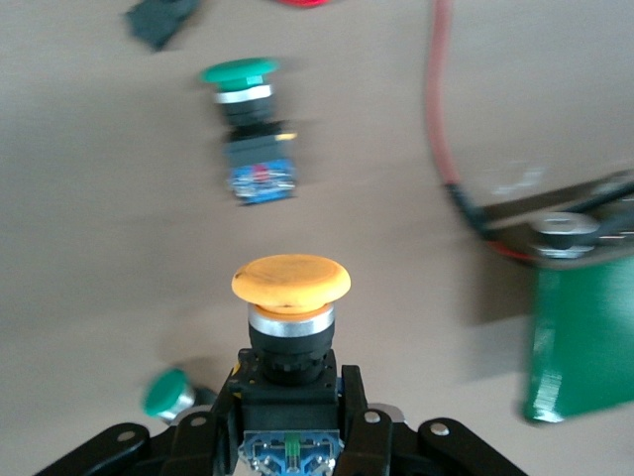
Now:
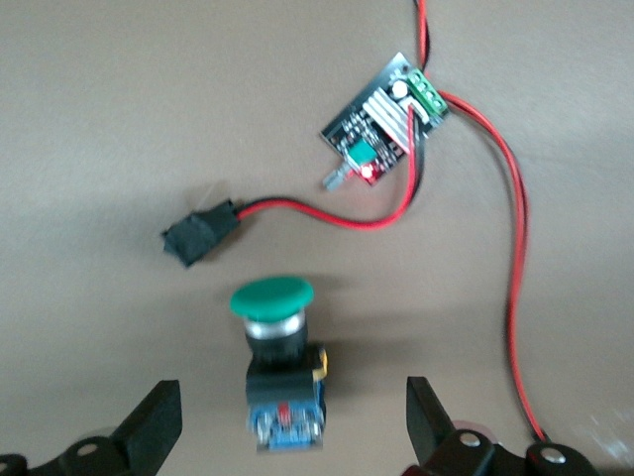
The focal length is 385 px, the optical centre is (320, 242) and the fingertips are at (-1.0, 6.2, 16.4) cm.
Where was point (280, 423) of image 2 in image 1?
[257, 180]
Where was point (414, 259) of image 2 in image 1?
[353, 38]
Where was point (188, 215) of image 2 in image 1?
out of view
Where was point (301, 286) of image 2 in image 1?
[261, 62]
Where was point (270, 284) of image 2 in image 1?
[234, 62]
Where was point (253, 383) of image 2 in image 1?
[230, 147]
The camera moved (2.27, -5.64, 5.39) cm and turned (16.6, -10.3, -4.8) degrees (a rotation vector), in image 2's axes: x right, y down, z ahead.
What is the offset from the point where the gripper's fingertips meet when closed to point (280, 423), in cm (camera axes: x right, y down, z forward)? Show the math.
Match in image 1: (257, 180)
Lens distortion: small
Without the rotation = (257, 180) rotated by (-16.6, 10.3, 4.8) degrees = (328, 291)
Shift in y = 291 - 423 = -132 px
Pixels from centre = 291 - 242 = 49 px
Depth = (focal length * move down - pixels from centre * move ahead) / shift = (385 * (-5.64) - 49 * 5.39) / (-132) = (-2171.4 - 264.11) / (-132) = -2435.51 / (-132) = 18.5 cm
Right of the camera = (x - centre x) * depth / focal length = (280 - 320) * 18.5 / 385 = -1.9 cm
Down from the camera = (y - centre y) * depth / focal length = (423 - 242) * 18.5 / 385 = 8.7 cm
Offset = (right, down, depth) - fingertips = (-1.9, 8.7, 18.5) - (-1.0, 6.2, 16.4) = (-0.9, 2.5, 2.1) cm
If I closed now, would that point be between the fingertips? no
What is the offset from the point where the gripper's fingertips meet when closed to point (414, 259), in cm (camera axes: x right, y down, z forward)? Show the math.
Match in image 1: (353, 38)
Lens distortion: small
Without the rotation = (353, 38) rotated by (-16.6, 10.3, 4.8) degrees = (430, 167)
Shift in y = 167 - 259 = -92 px
Pixels from centre = 167 - 242 = -75 px
Depth = (focal length * move down - pixels from centre * move ahead) / shift = (385 * (-5.64) - (-75) * 5.39) / (-92) = (-2171.4 - (-404.25)) / (-92) = -1767.15 / (-92) = 19.2 cm
Right of the camera = (x - centre x) * depth / focal length = (414 - 320) * 19.2 / 385 = 4.7 cm
Down from the camera = (y - centre y) * depth / focal length = (259 - 242) * 19.2 / 385 = 0.8 cm
Offset = (right, down, depth) - fingertips = (4.7, 0.8, 19.2) - (-1.0, 6.2, 16.4) = (5.7, -5.4, 2.8) cm
If I closed now, would that point be between the fingertips? no
